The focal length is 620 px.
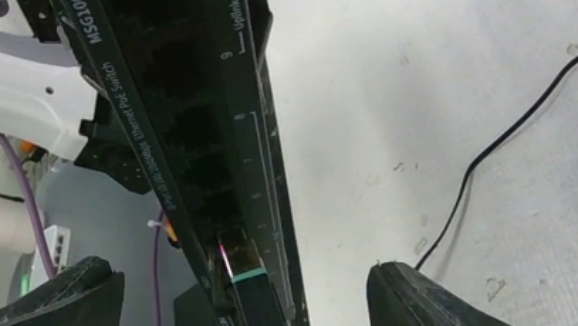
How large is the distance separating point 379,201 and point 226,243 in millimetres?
306

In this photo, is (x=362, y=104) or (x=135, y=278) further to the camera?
(x=135, y=278)

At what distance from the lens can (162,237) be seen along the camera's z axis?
2.147ft

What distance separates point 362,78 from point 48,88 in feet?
0.811

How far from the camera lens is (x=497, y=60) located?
0.399m

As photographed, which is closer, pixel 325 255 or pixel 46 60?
pixel 325 255

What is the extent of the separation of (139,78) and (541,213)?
29.8 cm

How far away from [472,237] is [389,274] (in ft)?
0.844

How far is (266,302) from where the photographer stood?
0.437 ft

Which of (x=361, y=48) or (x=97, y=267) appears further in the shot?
(x=361, y=48)

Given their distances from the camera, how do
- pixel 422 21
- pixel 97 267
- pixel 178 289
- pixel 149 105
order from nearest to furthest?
1. pixel 149 105
2. pixel 97 267
3. pixel 422 21
4. pixel 178 289

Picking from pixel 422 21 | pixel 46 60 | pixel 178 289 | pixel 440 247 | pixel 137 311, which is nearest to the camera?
pixel 440 247

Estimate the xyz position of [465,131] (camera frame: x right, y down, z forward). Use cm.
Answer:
(11.1, -2.0, 40.0)

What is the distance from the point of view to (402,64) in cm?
46.3

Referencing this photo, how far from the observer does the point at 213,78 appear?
4.02 inches

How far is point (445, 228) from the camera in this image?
0.379 meters

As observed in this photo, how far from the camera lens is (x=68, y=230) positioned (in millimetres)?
862

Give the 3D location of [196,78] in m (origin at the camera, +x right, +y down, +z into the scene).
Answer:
(-0.015, -0.014, 0.101)

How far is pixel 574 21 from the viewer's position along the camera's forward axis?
0.367 meters

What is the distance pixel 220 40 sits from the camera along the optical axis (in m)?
0.096

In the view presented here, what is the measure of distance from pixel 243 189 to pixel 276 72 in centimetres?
46.7

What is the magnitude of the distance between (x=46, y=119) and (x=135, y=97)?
1.348ft

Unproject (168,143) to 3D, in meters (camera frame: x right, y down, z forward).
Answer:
(-0.022, -0.003, 0.111)
